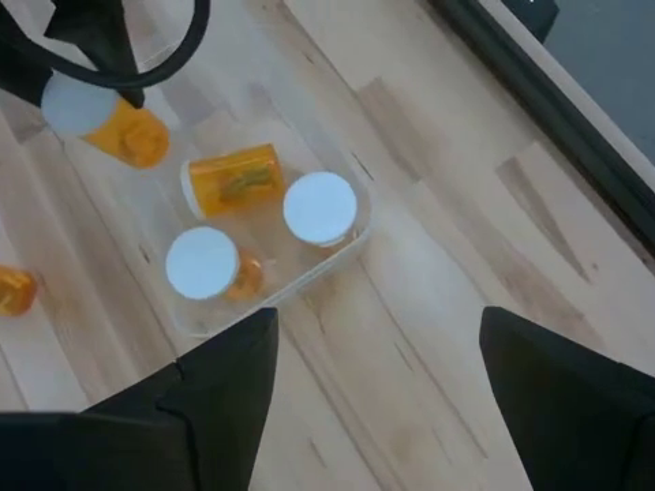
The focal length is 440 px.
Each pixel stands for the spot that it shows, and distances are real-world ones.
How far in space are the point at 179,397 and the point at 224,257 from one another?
21.4 centimetres

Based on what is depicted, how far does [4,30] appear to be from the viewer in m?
0.243

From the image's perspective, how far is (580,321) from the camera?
30.0cm

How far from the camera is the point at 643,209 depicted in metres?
0.298

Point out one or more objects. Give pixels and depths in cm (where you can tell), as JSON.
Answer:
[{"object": "bottle", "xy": [107, 122], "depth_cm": 25.7}, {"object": "clear basket", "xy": [352, 235]}]

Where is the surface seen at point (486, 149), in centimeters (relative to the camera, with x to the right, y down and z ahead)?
(12.1, -7.3, 33.3)

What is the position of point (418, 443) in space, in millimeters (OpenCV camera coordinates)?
(62, 136, 300)

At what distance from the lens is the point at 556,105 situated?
1.043 ft

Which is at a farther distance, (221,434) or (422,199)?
(422,199)

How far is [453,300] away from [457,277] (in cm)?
1.7

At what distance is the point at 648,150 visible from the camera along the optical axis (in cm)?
113.1

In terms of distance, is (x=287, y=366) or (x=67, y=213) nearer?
(x=287, y=366)

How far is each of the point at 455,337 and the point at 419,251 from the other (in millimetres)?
66

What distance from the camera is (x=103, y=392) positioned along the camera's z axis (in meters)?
0.339

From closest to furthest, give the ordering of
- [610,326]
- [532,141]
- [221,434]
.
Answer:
[221,434] < [610,326] < [532,141]

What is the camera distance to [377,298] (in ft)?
1.061

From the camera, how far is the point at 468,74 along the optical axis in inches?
13.68

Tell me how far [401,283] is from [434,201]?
6.7 cm
